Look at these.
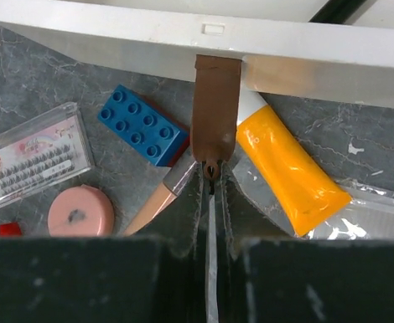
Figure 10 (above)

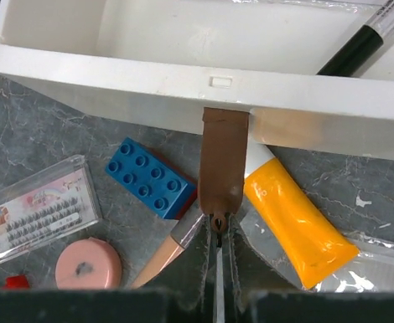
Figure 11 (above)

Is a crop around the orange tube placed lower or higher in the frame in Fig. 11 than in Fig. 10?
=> lower
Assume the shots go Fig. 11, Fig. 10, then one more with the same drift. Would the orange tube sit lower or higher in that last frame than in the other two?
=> higher
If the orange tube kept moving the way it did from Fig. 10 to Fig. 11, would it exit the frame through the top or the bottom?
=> the bottom
